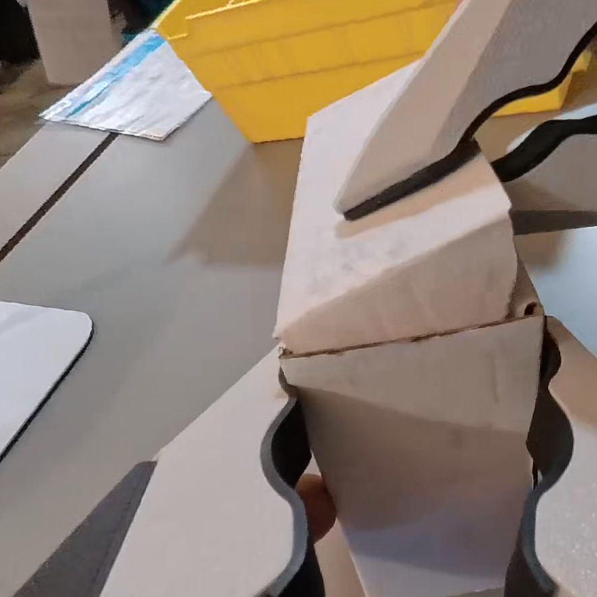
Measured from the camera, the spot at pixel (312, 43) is sixteen inches away.
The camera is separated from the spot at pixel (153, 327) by sixteen inches.
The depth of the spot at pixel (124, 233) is twenty inches.
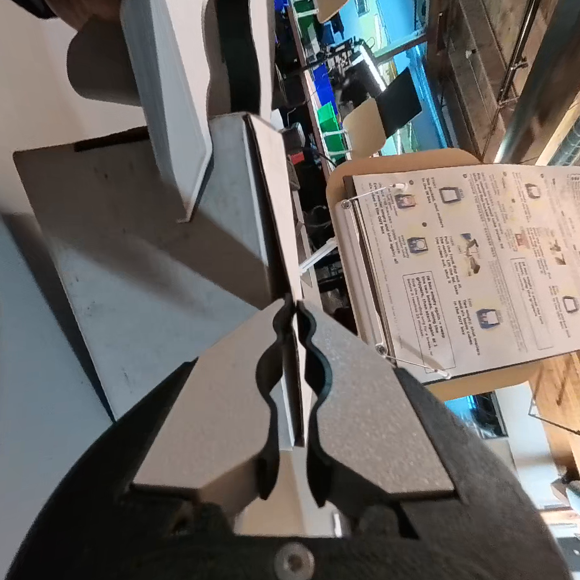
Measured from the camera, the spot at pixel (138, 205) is six inches away.
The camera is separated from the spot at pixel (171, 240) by six inches.
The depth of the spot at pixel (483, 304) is seventeen inches.
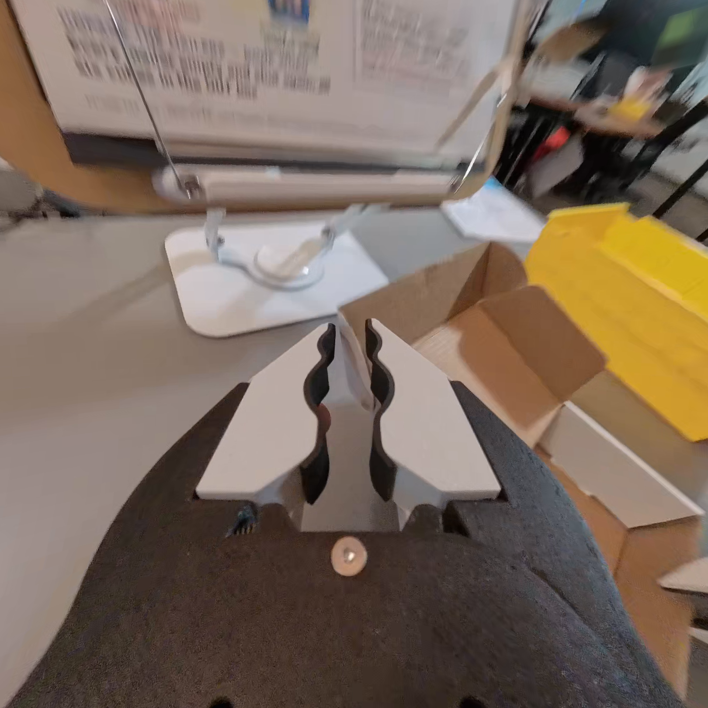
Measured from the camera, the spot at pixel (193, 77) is six inches away.
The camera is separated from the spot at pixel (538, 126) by one hundred two inches.
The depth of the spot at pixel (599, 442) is nine inches.
